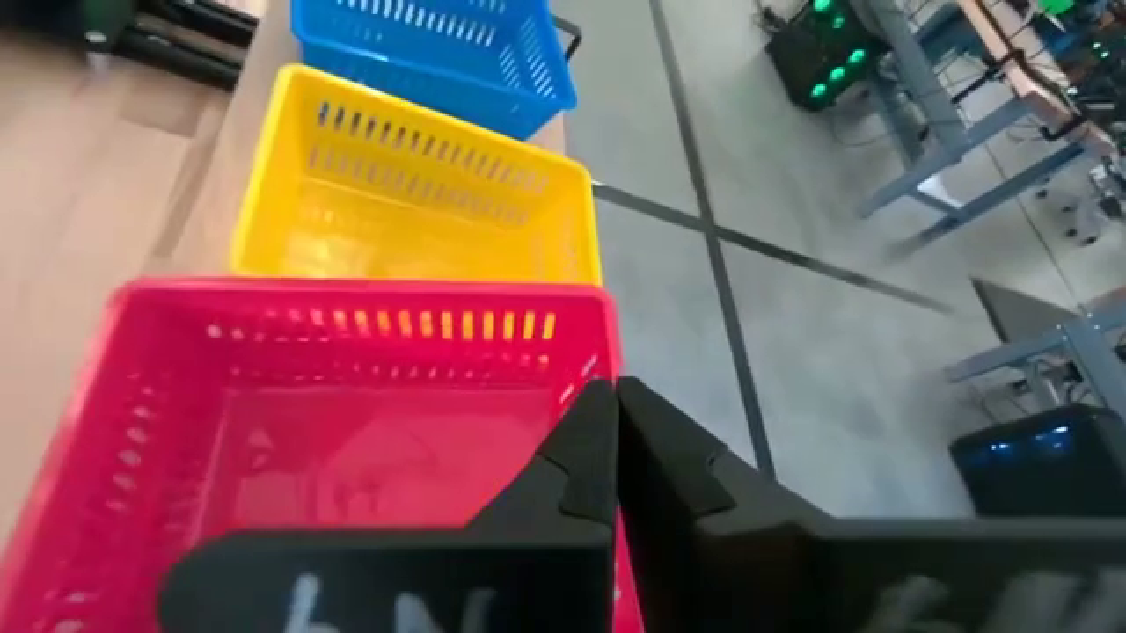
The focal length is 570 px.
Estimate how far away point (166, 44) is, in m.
0.436
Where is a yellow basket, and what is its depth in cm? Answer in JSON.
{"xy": [396, 194], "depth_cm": 31.1}
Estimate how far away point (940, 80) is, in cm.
277.1
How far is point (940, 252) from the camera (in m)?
3.122
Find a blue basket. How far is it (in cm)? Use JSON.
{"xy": [463, 55], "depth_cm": 39.3}
